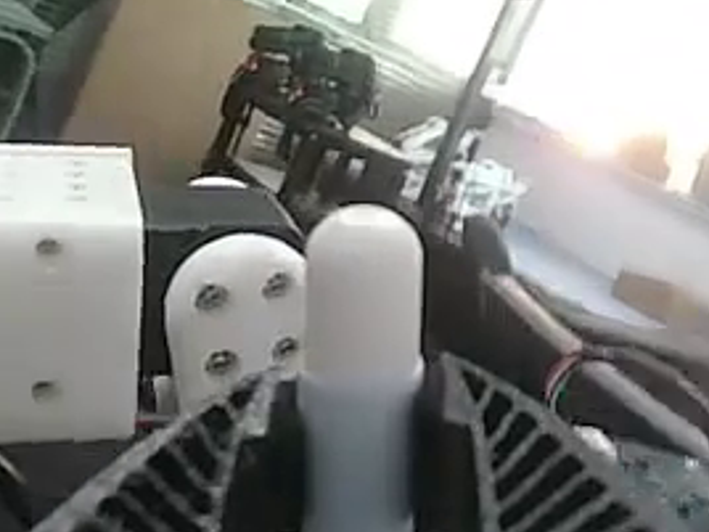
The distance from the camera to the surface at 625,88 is 2.64 metres.
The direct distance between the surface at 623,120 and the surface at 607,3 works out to 0.33 metres.
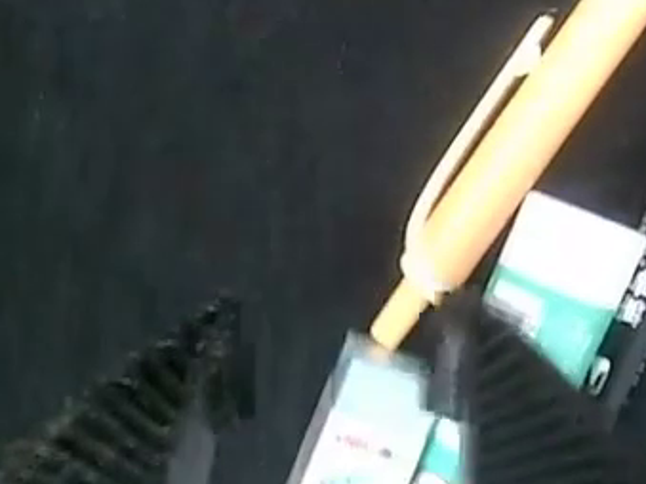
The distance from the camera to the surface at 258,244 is 0.15 metres.
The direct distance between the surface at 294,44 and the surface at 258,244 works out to 0.03 metres.
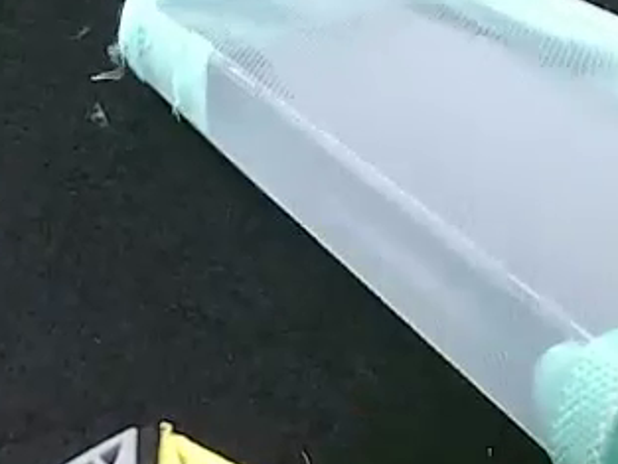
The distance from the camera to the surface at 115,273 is 0.25 metres.
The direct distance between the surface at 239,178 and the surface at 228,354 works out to 0.06 metres.
